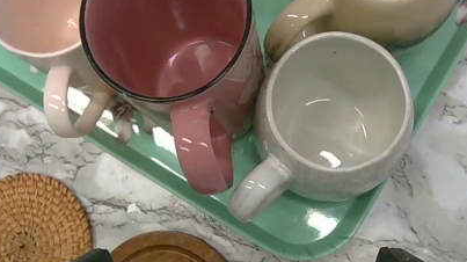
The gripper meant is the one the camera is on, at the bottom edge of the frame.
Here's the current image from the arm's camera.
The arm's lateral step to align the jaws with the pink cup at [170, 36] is 5.2cm left.
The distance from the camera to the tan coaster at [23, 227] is 34.0cm.
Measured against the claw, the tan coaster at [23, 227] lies left.
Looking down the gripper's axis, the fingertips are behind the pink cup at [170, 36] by 19.6cm.
